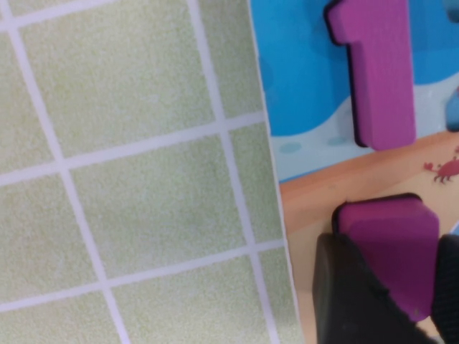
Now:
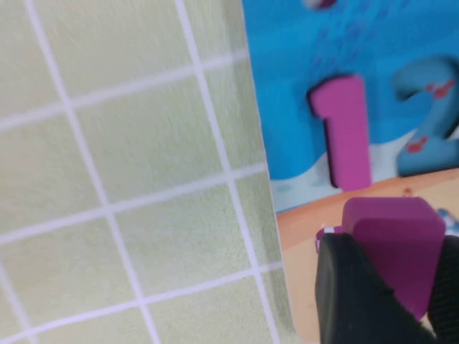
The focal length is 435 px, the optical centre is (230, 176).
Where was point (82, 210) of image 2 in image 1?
[28, 164]
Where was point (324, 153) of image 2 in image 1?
[347, 98]
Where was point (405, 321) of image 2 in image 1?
on the gripper
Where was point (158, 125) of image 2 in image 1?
[130, 52]
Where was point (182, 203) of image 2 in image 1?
[160, 159]
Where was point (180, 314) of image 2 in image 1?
[154, 301]
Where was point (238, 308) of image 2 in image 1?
[227, 295]
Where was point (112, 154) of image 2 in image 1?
[67, 90]
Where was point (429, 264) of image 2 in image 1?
on the gripper
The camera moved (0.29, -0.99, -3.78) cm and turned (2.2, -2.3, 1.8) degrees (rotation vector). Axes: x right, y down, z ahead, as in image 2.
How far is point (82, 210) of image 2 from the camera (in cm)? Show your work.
In image 1: (28, 164)
Lens distortion: small
Corrected for the turn = (28, 164) rotated by (-2.2, 2.3, -1.8) degrees = (49, 187)
Disparity in x = 49 - 82 = -33 px
Pixels from centre = 49 - 230 = -181 px
Depth = (focal length * move right - pixels from centre * move ahead) / disparity = (435 * 0.29 - (-181) * (-3.78)) / (-33) = (126.15 - 684.18) / (-33) = -558.03 / (-33) = 16.9 cm
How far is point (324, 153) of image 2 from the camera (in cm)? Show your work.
In image 1: (347, 98)
Lens distortion: small
Corrected for the turn = (347, 98) rotated by (-2.2, 2.3, -1.8) degrees = (363, 110)
Disparity in y = 110 - 153 = -43 px
Pixels from centre = 110 - 176 = -66 px
Depth = (focal length * move down - pixels from centre * move ahead) / disparity = (435 * (-0.99) - (-66) * (-3.78)) / (-43) = (-430.65 - 249.48) / (-43) = -680.13 / (-43) = 15.8 cm
